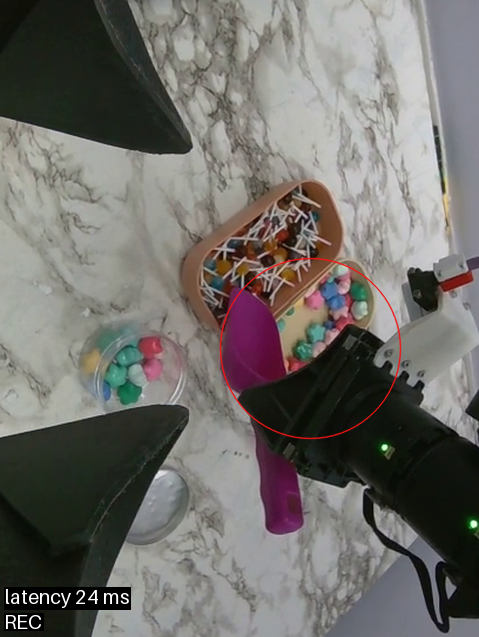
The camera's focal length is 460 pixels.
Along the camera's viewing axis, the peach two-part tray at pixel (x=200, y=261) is 43.2 cm out.
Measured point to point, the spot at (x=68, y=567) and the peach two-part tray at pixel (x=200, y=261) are 38.0 cm apart.
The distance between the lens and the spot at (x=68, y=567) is 6.2 cm.
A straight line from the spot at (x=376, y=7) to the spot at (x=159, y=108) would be 56.1 cm long.
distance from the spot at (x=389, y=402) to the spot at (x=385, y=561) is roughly 62.4 cm
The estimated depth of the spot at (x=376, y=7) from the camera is 53.3 cm.
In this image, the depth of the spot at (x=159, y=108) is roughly 11.2 cm.
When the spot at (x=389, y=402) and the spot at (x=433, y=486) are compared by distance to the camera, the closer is the spot at (x=433, y=486).
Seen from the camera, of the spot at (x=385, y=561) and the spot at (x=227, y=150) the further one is the spot at (x=385, y=561).
